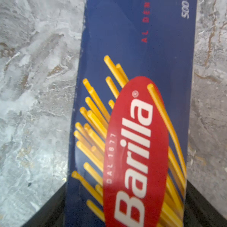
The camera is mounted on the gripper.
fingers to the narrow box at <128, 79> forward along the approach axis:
0.009 m
